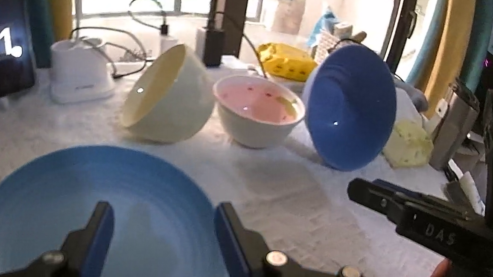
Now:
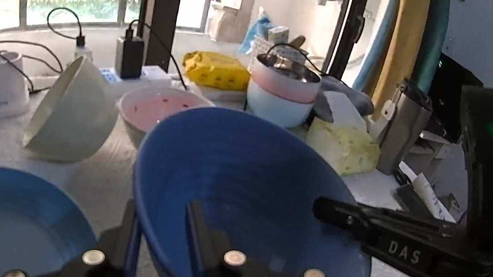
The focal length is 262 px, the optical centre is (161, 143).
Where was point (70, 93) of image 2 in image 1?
[180, 78]
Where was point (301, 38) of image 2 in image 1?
[363, 34]
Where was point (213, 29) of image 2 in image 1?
[268, 19]
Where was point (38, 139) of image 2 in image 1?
[146, 120]
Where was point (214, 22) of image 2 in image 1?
[269, 12]
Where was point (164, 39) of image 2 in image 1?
[238, 30]
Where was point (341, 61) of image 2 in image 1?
[395, 56]
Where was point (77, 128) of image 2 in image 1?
[184, 111]
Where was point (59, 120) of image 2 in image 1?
[169, 103]
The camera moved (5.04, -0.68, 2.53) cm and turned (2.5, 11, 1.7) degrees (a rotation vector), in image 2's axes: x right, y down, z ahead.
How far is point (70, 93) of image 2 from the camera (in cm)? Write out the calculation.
Match in image 1: (180, 78)
Lens distortion: too large to triangulate
Estimated depth: about 21.9 cm
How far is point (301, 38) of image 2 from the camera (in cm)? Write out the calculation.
Match in image 1: (363, 34)
Lens distortion: too large to triangulate
Estimated depth: about 48.4 cm
